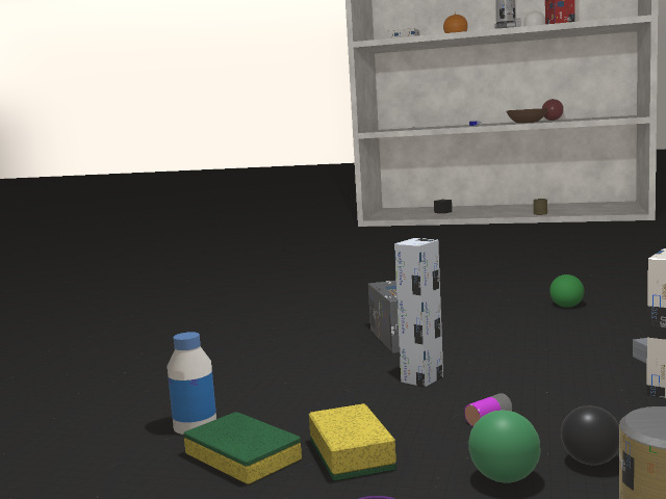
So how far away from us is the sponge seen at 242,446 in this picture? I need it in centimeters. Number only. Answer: 76.9
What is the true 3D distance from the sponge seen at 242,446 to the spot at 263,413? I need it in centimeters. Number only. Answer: 15.1
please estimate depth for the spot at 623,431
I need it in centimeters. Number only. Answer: 56.4
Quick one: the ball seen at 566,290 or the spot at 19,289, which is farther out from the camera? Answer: spot at 19,289
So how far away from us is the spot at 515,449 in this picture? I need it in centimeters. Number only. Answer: 68.3
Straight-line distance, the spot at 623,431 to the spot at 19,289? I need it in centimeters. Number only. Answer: 151.6
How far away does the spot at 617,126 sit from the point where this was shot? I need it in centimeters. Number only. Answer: 242.2
